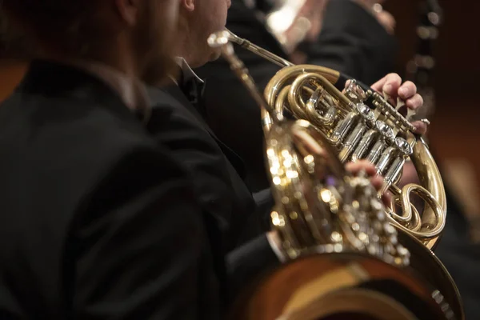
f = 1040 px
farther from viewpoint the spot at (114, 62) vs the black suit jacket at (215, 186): The black suit jacket at (215, 186).
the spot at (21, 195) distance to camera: 1.58 m.
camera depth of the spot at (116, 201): 1.57 m.
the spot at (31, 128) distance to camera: 1.60 m.
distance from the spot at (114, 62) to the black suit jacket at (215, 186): 0.40 m.
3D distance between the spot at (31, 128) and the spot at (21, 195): 0.11 m.
